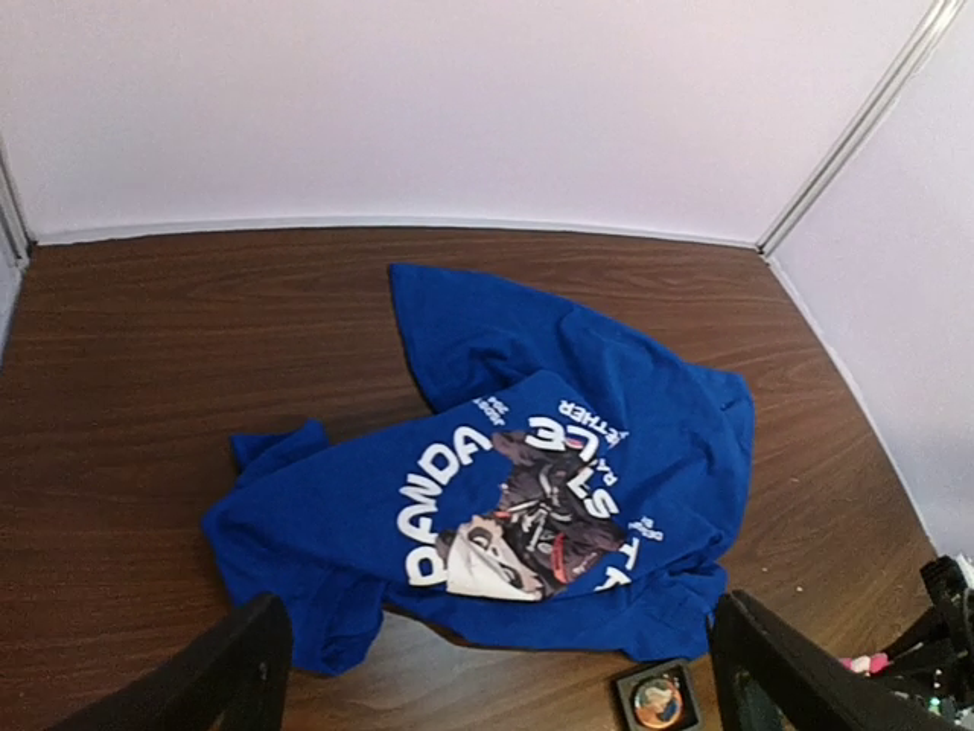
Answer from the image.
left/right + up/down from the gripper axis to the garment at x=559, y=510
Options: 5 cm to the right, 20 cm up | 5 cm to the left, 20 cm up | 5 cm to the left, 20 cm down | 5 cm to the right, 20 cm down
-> 5 cm to the right, 20 cm down
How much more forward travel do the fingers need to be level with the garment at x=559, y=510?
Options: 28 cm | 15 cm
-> 28 cm
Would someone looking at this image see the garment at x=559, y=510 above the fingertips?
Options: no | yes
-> yes
